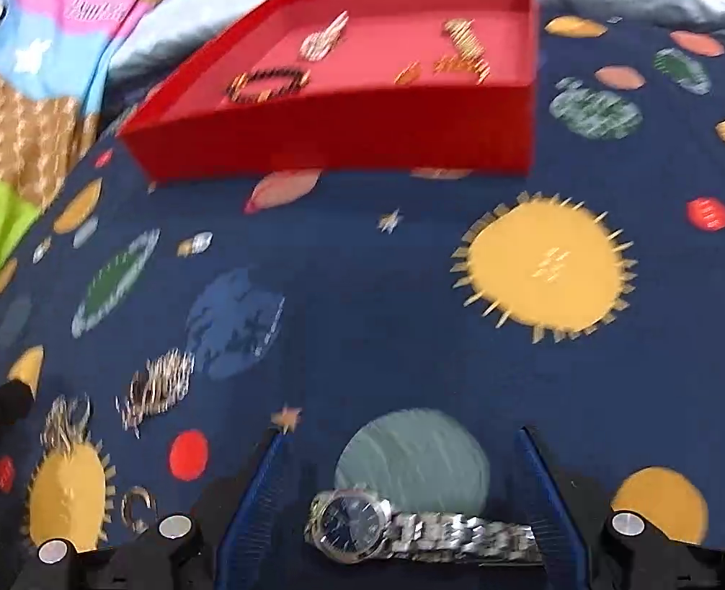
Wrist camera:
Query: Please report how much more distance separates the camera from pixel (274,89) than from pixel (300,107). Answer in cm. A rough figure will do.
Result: 12
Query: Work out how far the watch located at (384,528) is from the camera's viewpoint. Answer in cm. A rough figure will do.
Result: 12
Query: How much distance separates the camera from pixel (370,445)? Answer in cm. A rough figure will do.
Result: 14
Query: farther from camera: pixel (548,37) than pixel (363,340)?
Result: Yes.
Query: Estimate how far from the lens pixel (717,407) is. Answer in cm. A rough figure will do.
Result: 11
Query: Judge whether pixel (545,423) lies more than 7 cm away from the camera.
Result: Yes.
